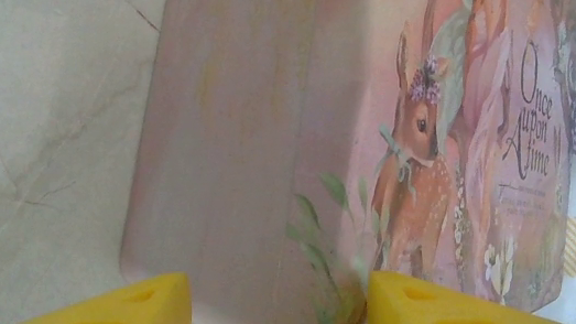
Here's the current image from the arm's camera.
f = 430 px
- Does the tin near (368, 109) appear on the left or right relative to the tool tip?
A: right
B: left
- A
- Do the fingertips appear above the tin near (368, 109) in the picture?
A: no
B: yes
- A
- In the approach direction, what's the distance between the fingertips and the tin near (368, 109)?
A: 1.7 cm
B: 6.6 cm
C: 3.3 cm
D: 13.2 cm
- A
